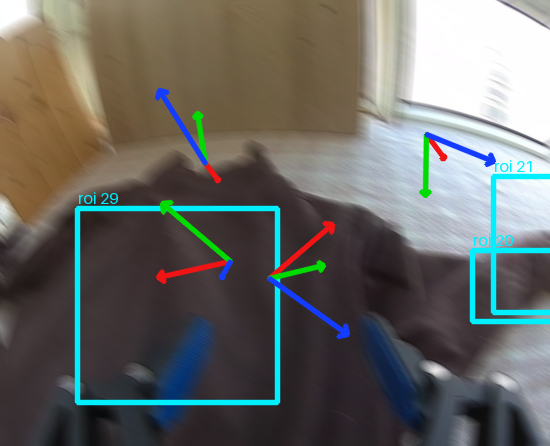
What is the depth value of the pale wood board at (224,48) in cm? I'd estimate 34.3 centimetres.
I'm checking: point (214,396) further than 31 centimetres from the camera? No
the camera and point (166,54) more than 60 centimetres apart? No
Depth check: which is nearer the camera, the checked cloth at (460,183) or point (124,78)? The checked cloth at (460,183) is closer.
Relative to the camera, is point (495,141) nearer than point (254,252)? No
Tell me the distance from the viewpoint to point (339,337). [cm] Maybe 15.7 centimetres.
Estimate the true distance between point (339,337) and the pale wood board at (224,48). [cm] The distance is about 42.4 centimetres.
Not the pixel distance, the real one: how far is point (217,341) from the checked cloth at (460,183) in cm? roughly 33.7 centimetres
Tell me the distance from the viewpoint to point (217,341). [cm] It's 16.4 centimetres away.
